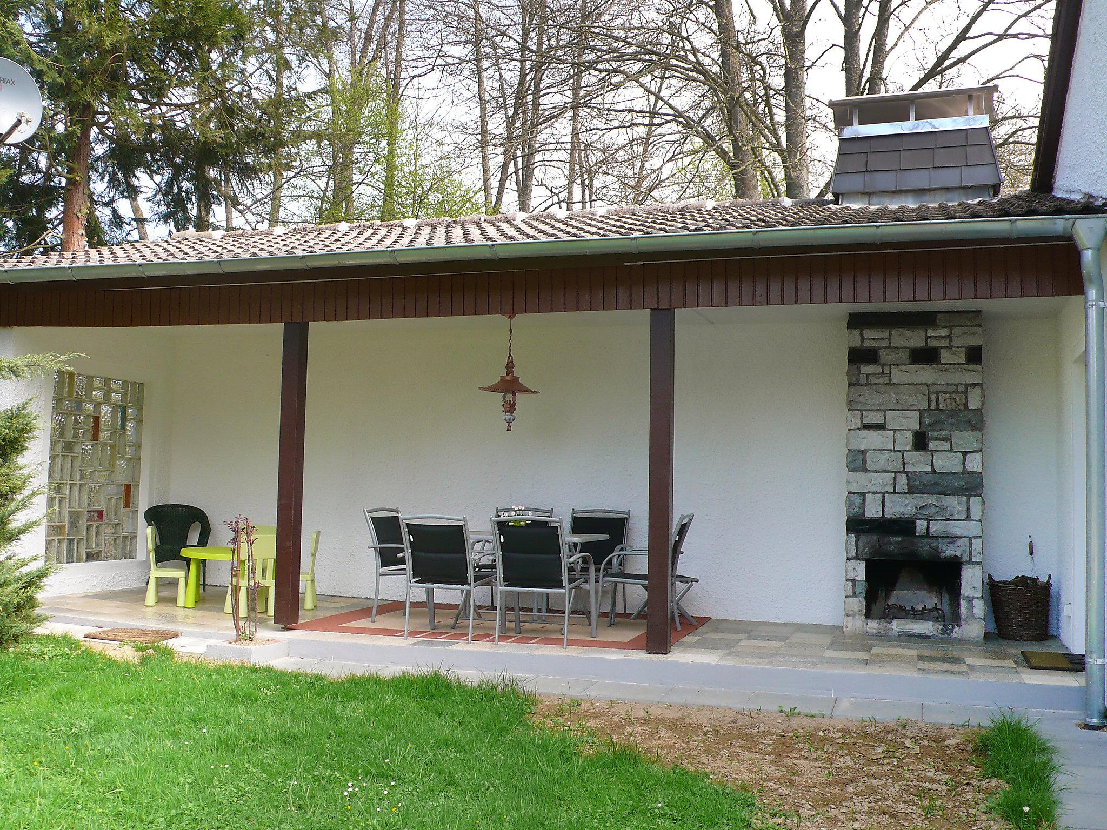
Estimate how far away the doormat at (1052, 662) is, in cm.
577.3
